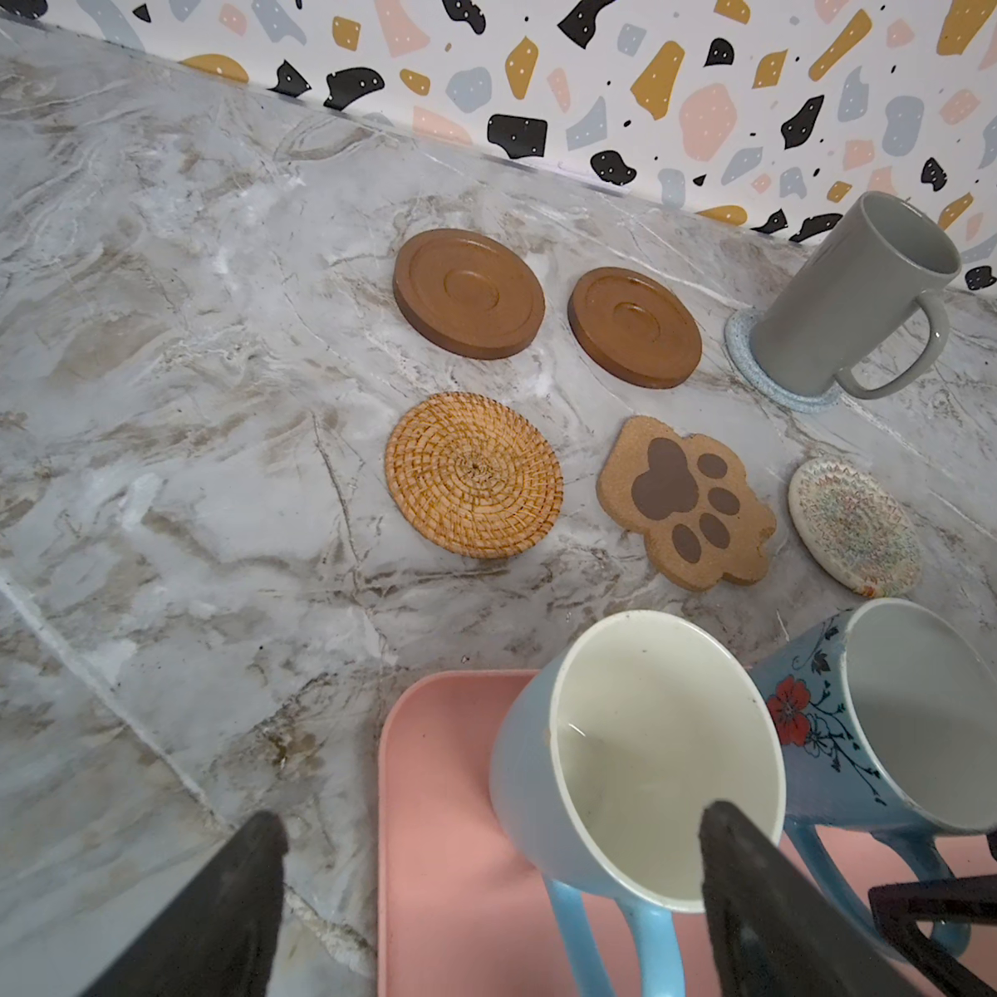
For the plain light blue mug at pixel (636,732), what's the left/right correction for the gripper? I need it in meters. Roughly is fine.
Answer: 0.06 m right.
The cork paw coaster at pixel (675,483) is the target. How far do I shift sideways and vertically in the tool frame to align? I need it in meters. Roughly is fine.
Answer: 0.12 m right / 0.06 m down.
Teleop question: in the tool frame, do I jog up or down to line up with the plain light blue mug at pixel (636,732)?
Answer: Down.
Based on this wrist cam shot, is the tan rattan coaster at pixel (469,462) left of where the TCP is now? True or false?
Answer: True.
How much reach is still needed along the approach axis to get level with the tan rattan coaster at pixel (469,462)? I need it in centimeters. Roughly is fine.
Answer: Approx. 24 cm.
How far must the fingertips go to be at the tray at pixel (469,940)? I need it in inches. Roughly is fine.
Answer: Approx. 7 in.
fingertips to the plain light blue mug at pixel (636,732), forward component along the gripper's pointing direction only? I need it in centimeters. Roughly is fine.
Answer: Approx. 11 cm.
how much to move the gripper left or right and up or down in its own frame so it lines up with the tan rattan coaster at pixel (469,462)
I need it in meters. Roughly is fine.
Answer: 0.01 m left / 0.03 m down.
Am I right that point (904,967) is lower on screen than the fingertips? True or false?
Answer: True.
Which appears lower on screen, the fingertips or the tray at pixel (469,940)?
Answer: The tray at pixel (469,940).
